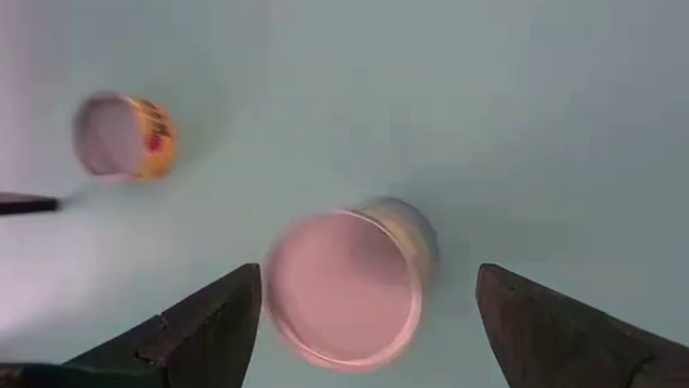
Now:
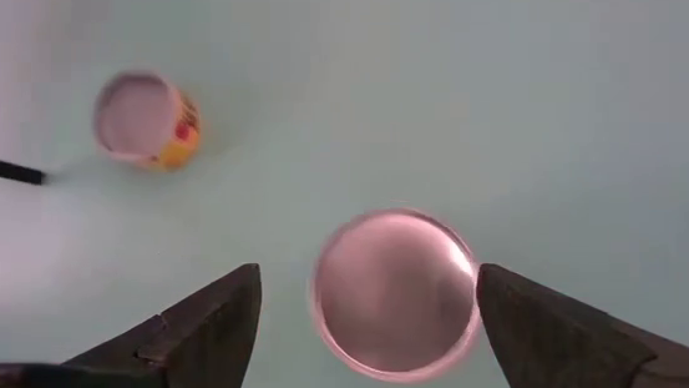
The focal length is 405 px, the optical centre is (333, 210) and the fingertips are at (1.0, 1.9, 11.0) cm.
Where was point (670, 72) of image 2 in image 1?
out of view
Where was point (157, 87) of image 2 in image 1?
[123, 106]
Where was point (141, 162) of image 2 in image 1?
[127, 179]
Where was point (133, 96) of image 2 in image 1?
[105, 117]
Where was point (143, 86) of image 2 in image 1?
[112, 107]
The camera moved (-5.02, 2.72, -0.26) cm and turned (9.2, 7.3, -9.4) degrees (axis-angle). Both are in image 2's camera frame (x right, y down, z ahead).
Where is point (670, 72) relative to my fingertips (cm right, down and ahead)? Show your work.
Same point in image 1: out of view, so can't triangulate
Depth by eye ≈ 23.4 cm
Right of the camera ≈ 19.8 cm
Down from the camera ≈ -8.1 cm
From the fingertips = (right, down, depth) − fingertips = (19.8, -8.1, 23.4) − (1.0, 1.9, 11.0) = (18.8, -10.0, 12.4) cm
Would closing now pinch that exact spot? no
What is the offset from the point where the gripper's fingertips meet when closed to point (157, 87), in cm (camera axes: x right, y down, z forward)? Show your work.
Same point in image 1: (123, 106)
Lens distortion: small
Without the rotation = (123, 106) rotated by (-9.2, -7.3, 9.4) degrees = (78, 130)
Disparity in x = 78 − 157 = -79 px
Pixels from centre = 78 − 333 = -255 px
Depth = (focal length × move right − pixels from centre × move ahead) / disparity = (405 × (-5.02) − (-255) × (-0.26)) / (-79) = (-2033.1 − 66.3) / (-79) = -2099.4 / (-79) = 26.6 cm
Right of the camera = (x − centre x) × depth / focal length = (157 − 333) × 26.6 / 405 = -11.6 cm
Down from the camera = (y − centre y) × depth / focal length = (87 − 210) × 26.6 / 405 = -8.1 cm
From the fingertips = (right, down, depth) − fingertips = (-11.6, -8.1, 26.6) − (1.0, 1.9, 11.0) = (-12.6, -10.0, 15.6) cm
Would closing now pinch that exact spot? no
